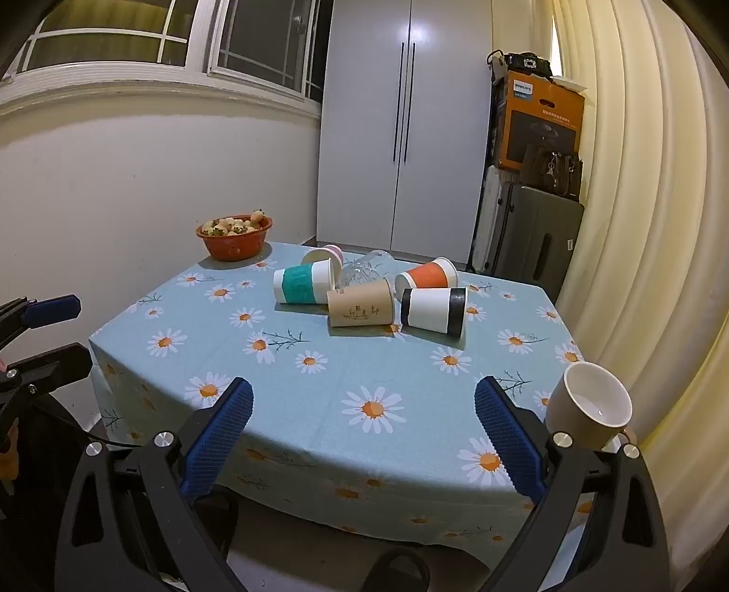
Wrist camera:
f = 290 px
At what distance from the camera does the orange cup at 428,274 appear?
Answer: Roughly 460 mm.
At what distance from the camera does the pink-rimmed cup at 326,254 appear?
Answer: Roughly 478 mm.
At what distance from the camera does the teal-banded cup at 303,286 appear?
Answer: Roughly 421 mm.
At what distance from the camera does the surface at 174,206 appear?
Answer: Roughly 724 mm.
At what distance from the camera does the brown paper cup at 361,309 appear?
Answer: Roughly 380 mm.
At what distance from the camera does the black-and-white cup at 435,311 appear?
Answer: Roughly 381 mm.
